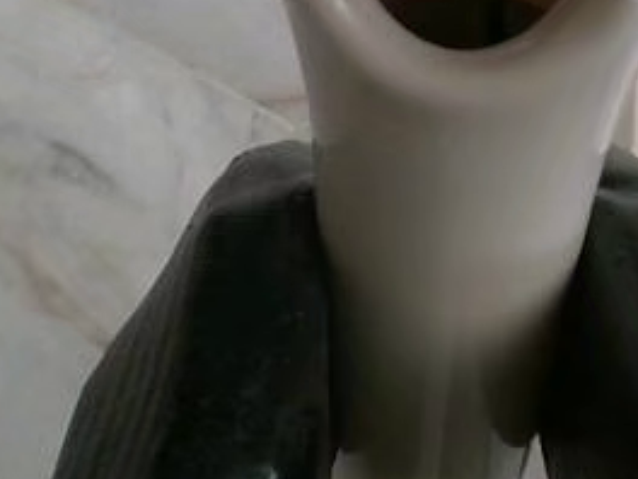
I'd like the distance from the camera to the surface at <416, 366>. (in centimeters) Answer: Roughly 7.5 cm
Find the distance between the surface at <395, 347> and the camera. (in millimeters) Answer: Roughly 74 mm
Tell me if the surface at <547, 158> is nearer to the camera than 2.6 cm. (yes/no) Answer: No
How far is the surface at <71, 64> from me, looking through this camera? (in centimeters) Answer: Roughly 68.7 cm
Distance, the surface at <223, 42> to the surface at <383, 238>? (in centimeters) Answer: Roughly 63.4 cm
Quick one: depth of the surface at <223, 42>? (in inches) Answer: Roughly 26.8 in
